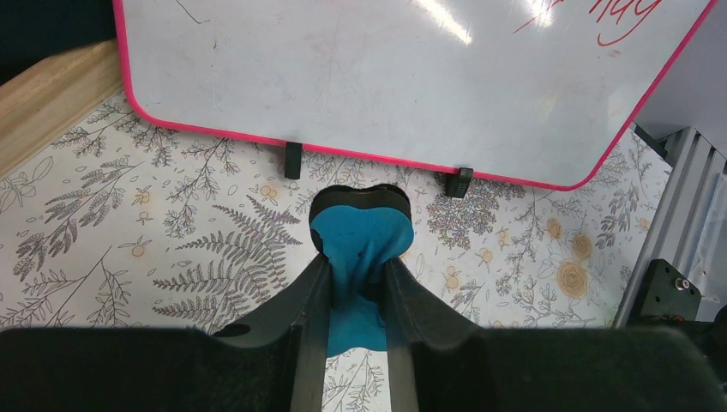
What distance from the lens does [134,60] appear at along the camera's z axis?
0.252m

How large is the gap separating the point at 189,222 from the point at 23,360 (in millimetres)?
282

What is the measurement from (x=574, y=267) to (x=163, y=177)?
407mm

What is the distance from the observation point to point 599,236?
412 mm

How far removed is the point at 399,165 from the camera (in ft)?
1.100

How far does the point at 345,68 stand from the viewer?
0.901ft

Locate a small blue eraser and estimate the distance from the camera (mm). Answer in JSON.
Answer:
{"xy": [360, 244], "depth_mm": 127}

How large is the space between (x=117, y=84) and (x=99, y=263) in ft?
0.463

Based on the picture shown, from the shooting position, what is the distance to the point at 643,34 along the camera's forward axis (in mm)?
287

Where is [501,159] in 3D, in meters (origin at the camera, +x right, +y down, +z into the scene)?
(0.128, -0.046, 0.343)

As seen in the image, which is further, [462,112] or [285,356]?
[462,112]

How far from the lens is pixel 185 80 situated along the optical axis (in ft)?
0.870

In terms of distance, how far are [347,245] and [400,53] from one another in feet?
0.647

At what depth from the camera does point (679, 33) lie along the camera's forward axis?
0.289 m

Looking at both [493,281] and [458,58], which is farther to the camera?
[493,281]

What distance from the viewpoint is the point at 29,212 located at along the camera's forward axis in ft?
0.860

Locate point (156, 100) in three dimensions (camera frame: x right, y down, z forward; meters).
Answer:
(-0.155, -0.080, 0.271)

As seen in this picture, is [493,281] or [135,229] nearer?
[135,229]
